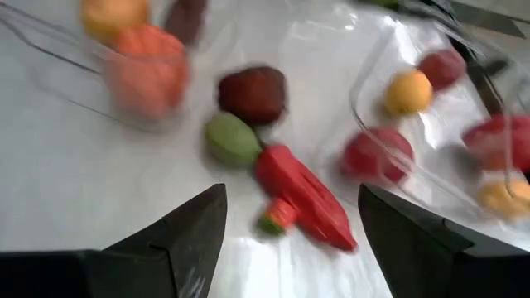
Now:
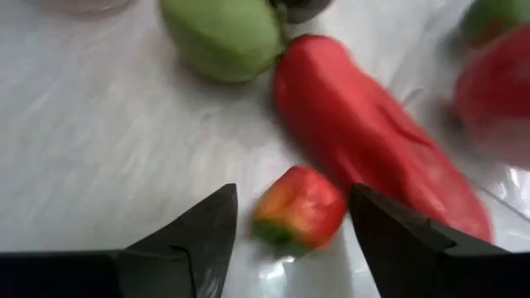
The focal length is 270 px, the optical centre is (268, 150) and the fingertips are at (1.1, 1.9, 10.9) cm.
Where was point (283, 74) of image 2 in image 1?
[261, 163]
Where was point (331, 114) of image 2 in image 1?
[282, 180]
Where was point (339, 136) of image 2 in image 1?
[286, 189]
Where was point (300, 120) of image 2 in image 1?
[269, 183]
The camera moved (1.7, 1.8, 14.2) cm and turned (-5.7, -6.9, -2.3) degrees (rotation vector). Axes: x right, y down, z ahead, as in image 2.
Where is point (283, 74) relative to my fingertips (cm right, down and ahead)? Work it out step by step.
Same point in image 1: (261, 163)
Lens distortion: small
Corrected for the turn = (261, 163) rotated by (5.7, 6.9, 2.3) degrees = (294, 136)
Parallax in y = 136 - 74 = 62 px
Pixels from centre = 136 - 150 = -14 px
Depth = (focal length × move down - pixels from centre × move ahead) / parallax = (270 × 1.8 - (-14) × 14.2) / 62 = (486 - (-198.8)) / 62 = 684.8 / 62 = 11.0 cm
Right of the camera = (x - centre x) × depth / focal length = (283 - 268) × 11.0 / 270 = 0.6 cm
Down from the camera = (y - centre y) × depth / focal length = (74 - 150) × 11.0 / 270 = -3.1 cm
From the fingertips = (right, down, depth) - fingertips = (0.6, -3.1, 11.0) - (1.1, 1.9, 10.9) = (-0.5, -5.0, 0.1) cm
If I closed now, would that point be between the fingertips? no
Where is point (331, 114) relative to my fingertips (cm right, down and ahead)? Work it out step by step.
Same point in image 1: (282, 180)
Lens distortion: small
Corrected for the turn = (282, 180) rotated by (5.7, 6.9, 2.3) degrees = (314, 154)
Parallax in y = 154 - 114 = 40 px
Pixels from centre = 154 - 150 = 4 px
Depth = (focal length × move down - pixels from centre × move ahead) / parallax = (270 × 1.8 - 4 × 14.2) / 40 = (486 - 56.8) / 40 = 429.2 / 40 = 10.7 cm
Right of the camera = (x - centre x) × depth / focal length = (331 - 268) × 10.7 / 270 = 2.5 cm
Down from the camera = (y - centre y) × depth / focal length = (114 - 150) × 10.7 / 270 = -1.4 cm
From the fingertips = (right, down, depth) - fingertips = (2.5, -1.4, 10.7) - (1.1, 1.9, 10.9) = (1.4, -3.3, -0.2) cm
If I closed now, would that point be between the fingertips? no
